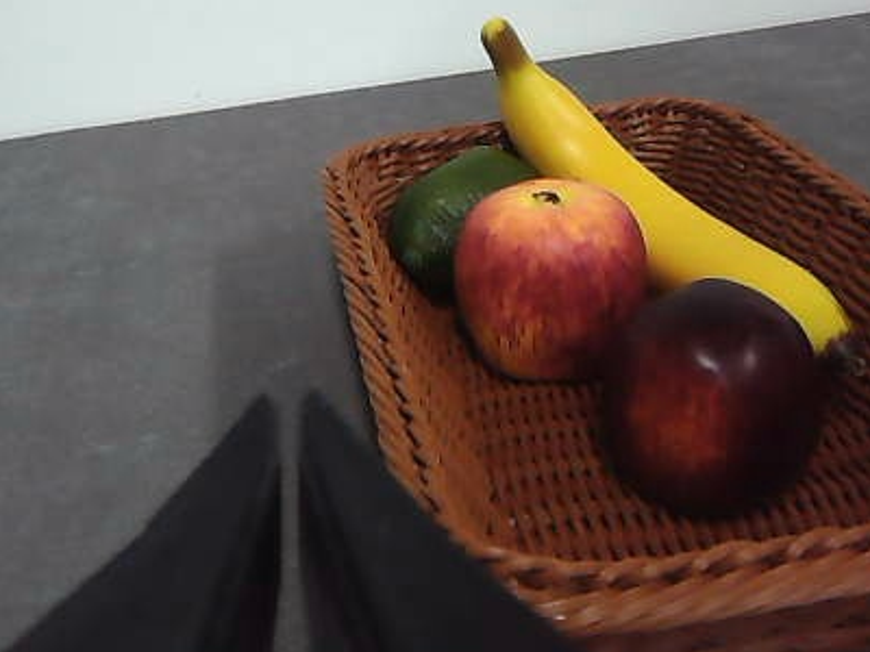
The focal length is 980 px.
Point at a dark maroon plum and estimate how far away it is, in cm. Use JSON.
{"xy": [712, 392], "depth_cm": 27.6}
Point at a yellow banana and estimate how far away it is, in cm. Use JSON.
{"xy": [647, 196], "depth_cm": 39.8}
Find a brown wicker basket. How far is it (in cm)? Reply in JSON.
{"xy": [599, 522], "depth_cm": 30.3}
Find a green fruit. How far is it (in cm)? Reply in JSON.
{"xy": [451, 209], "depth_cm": 40.9}
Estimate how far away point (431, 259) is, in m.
0.408
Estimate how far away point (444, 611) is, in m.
0.076
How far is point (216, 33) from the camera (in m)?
0.726
